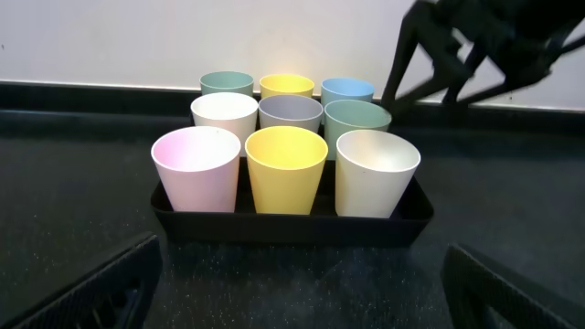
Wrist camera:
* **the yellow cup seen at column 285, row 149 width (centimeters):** 6.6
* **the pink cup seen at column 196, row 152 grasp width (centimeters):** 6.7
